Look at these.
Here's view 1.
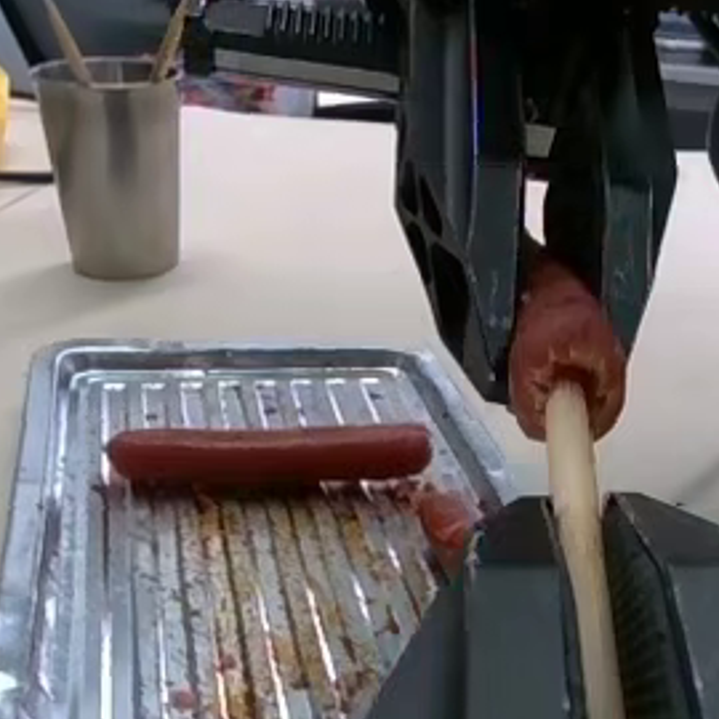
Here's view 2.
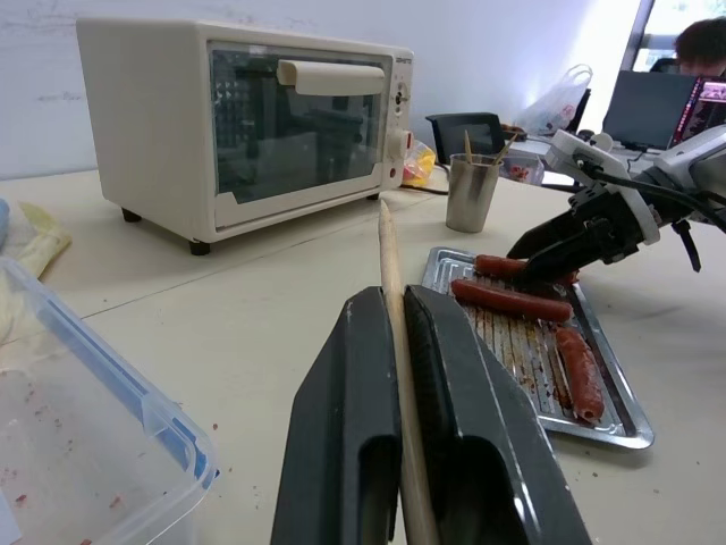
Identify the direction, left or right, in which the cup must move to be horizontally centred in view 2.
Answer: Left.
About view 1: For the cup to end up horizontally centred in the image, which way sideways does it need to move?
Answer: Right.
